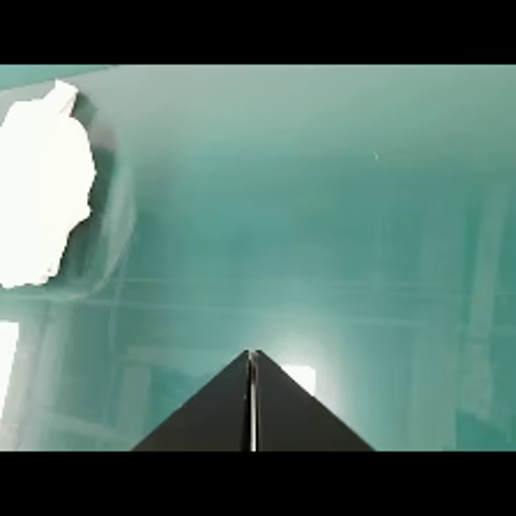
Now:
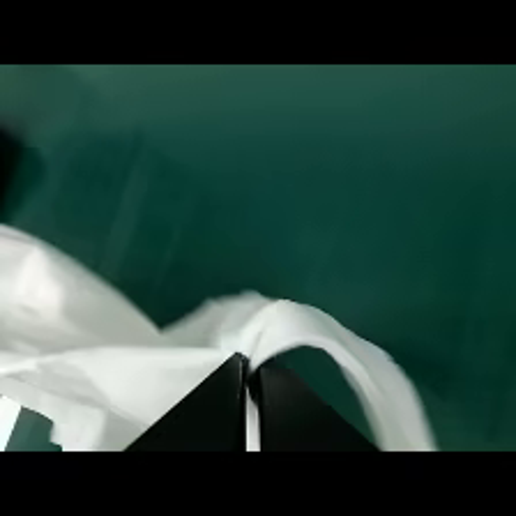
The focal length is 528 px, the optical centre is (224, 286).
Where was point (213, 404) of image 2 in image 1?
on the gripper
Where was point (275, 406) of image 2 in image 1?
on the gripper
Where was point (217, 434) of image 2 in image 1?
on the gripper
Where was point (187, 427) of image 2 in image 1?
on the gripper
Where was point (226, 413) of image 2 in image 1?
on the gripper
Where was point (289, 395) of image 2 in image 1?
on the gripper
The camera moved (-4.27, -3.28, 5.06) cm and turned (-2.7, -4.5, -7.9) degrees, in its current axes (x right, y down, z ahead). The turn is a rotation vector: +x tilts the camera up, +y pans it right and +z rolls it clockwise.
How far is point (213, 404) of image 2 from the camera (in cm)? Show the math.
In image 1: it moves with the camera, so can't triangulate
Depth ≈ 12.4 cm
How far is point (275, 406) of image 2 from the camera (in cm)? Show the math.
In image 1: it moves with the camera, so can't triangulate
Depth ≈ 12.7 cm
